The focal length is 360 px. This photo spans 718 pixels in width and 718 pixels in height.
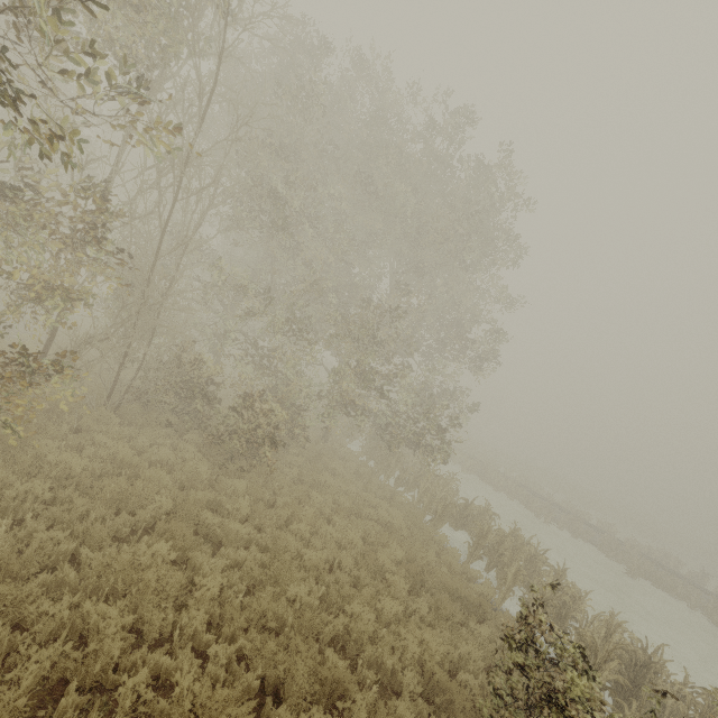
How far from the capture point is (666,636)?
55.0 feet

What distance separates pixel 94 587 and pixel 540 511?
2853 cm

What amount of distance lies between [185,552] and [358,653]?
3714 mm

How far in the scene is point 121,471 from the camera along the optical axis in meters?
8.41

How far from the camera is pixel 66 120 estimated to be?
3.29 metres

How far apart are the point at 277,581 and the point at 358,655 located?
1.99m

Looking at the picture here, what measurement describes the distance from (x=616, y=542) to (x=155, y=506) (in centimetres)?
2995

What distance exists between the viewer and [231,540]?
25.1ft

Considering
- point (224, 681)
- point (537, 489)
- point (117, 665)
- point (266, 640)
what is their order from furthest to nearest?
point (537, 489) → point (266, 640) → point (224, 681) → point (117, 665)

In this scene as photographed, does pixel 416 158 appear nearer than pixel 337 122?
Yes

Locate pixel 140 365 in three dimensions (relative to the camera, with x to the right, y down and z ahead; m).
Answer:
(-6.23, 0.18, 10.24)

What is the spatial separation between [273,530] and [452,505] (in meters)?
8.01

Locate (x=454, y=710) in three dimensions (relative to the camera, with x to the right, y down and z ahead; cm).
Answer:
(159, 582, 594)

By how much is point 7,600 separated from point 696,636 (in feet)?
94.6

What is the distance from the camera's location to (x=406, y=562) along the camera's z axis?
34.4ft

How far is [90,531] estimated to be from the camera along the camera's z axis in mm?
5988

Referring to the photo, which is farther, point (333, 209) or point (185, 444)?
point (333, 209)

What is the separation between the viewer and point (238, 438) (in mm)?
10344

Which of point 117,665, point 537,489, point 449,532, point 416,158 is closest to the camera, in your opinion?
point 117,665

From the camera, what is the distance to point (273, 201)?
36.1 feet

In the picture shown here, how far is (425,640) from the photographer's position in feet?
23.3

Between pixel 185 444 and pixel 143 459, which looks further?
pixel 185 444

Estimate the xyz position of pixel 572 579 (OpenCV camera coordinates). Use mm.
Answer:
(10725, 11063, 18016)
